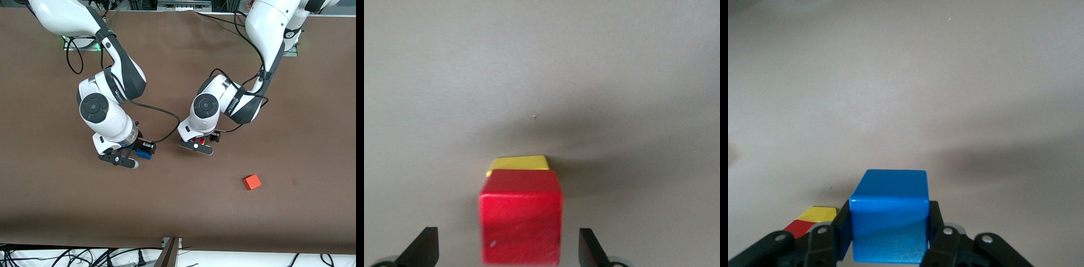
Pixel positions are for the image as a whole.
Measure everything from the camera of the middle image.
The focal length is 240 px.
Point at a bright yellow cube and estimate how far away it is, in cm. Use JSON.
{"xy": [519, 162], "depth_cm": 22.7}
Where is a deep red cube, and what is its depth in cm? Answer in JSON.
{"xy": [521, 223], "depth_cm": 14.7}
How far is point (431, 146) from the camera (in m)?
0.24
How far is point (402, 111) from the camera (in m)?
0.23
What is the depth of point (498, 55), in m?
0.22
